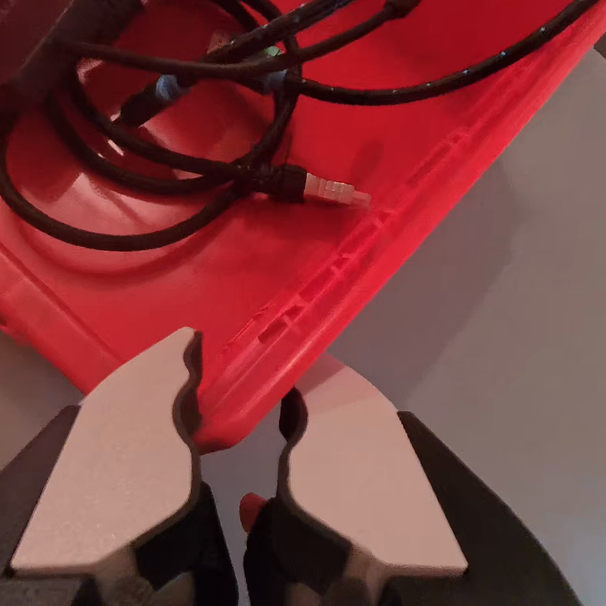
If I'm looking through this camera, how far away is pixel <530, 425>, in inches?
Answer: The depth is 10 in.
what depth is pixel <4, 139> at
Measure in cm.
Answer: It's roughly 17 cm from the lens.
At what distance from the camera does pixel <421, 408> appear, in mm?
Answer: It's about 221 mm away.
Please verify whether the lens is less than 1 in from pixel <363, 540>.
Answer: no
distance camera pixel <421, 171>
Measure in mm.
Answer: Roughly 191 mm.
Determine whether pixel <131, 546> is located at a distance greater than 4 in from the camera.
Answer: no
